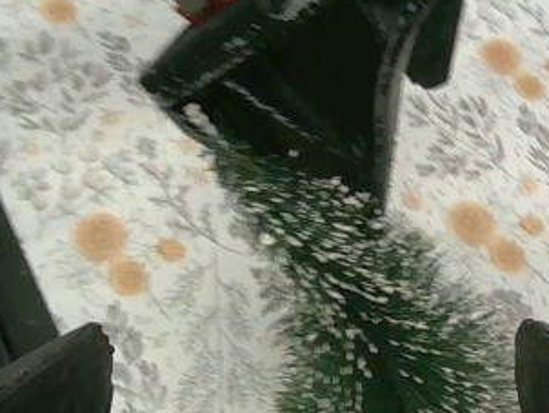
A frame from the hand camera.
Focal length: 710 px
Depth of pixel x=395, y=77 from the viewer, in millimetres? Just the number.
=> 169
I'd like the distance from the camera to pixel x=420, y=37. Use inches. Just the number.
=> 10
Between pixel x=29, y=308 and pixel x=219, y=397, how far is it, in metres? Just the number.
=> 0.16
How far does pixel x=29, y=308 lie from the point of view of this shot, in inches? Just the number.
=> 21
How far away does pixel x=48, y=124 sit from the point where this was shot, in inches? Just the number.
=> 24
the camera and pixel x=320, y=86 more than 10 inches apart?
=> No
